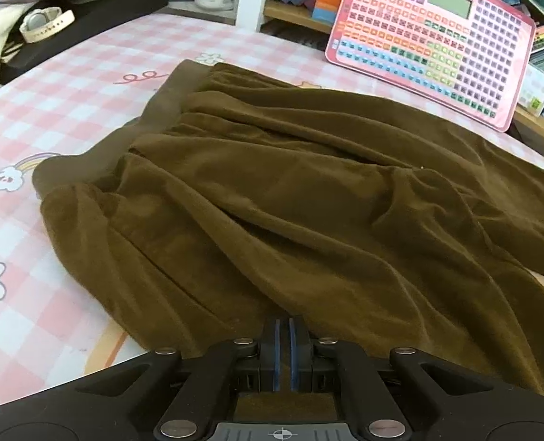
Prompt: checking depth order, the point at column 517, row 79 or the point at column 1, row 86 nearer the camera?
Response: the point at column 1, row 86

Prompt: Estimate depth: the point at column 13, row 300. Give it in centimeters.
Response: 17.6 cm

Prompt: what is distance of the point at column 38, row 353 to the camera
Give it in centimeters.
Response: 16.0 cm

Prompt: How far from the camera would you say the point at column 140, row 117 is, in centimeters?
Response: 30.1 cm

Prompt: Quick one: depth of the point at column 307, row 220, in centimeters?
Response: 23.1 cm

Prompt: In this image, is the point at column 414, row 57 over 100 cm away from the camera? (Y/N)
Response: N

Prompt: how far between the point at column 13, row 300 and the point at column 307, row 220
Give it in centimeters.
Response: 20.0 cm

